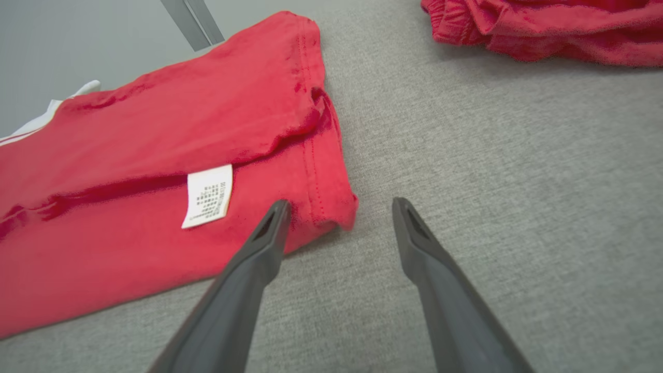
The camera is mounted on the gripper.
For the spot at pixel (487, 125) and the spot at pixel (601, 187), how much farther from the camera is the first? Report lengths in inches.
1.1 inches.

From the viewpoint of this shot, is the spot at pixel (388, 289) under 1.7 inches away? True or false?
False

From where this photo was taken, how far away is the spot at pixel (619, 130)? Report lengths in inches.
Approximately 4.6 inches.

